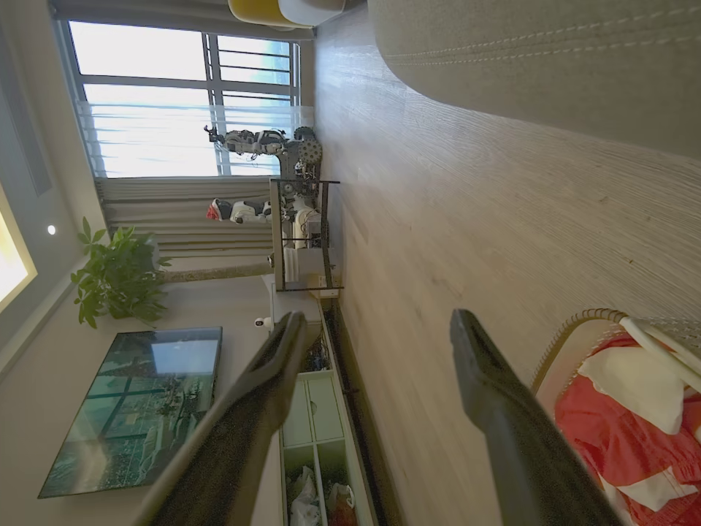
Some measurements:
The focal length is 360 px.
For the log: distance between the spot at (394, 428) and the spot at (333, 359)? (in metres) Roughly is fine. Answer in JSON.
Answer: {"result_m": 0.71}
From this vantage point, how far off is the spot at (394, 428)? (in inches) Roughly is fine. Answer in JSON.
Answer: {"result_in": 62}
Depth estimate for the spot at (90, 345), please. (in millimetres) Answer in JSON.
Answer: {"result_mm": 2916}
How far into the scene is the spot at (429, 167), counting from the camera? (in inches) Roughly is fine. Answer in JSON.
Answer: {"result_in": 41}
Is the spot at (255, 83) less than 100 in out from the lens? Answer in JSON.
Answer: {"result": false}
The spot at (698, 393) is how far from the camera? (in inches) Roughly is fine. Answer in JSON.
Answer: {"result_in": 11}
